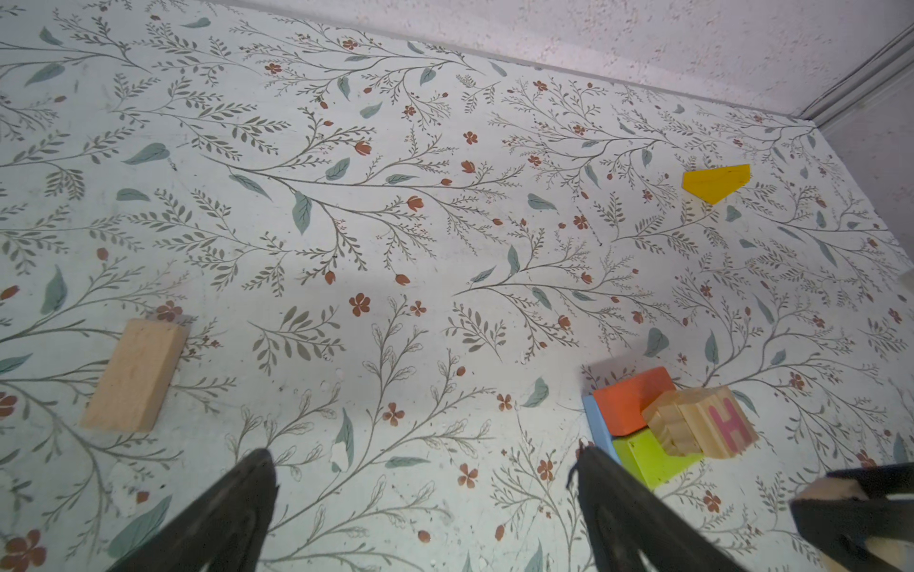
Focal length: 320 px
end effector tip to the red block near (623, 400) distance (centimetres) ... 19.5
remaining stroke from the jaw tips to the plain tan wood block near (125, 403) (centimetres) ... 7.5
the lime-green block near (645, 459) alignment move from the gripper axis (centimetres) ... right: 14.7 and down: 10.7
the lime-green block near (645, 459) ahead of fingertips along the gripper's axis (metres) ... 0.079
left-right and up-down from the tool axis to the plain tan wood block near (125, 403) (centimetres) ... left: 17.1 and down: 5.2
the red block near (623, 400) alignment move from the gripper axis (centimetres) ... right: 14.1 and down: 8.4
